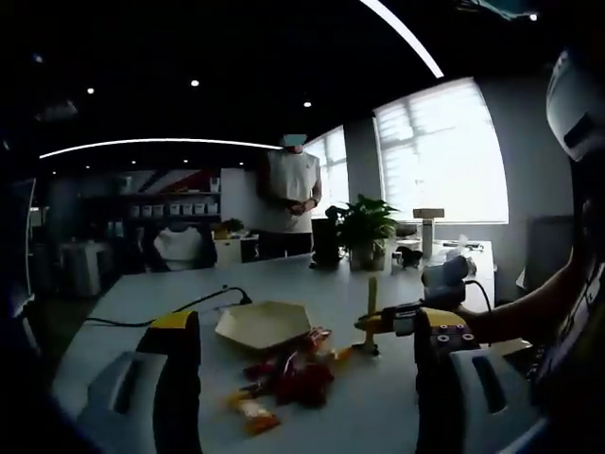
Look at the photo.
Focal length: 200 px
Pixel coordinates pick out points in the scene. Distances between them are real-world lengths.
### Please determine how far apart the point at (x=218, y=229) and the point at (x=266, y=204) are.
169.5 cm.

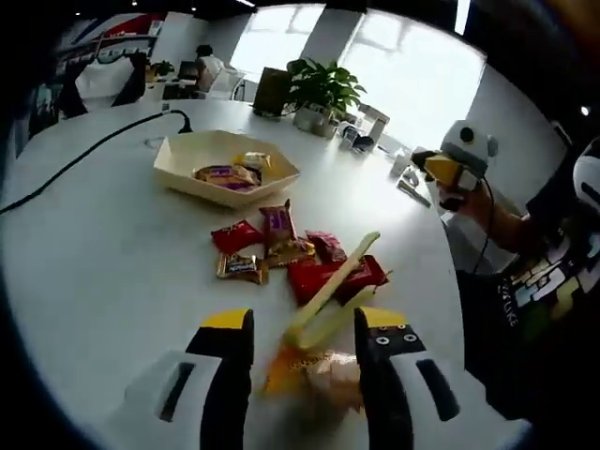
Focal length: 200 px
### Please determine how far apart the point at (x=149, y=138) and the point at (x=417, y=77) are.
257.2 cm.

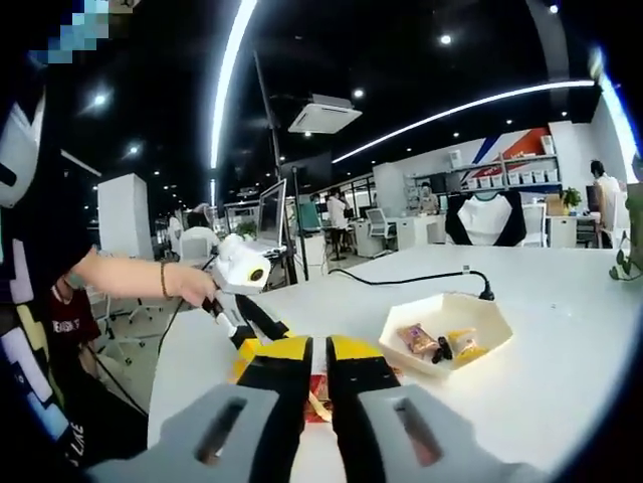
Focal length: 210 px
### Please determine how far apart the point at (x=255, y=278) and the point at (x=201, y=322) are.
28.3 cm.

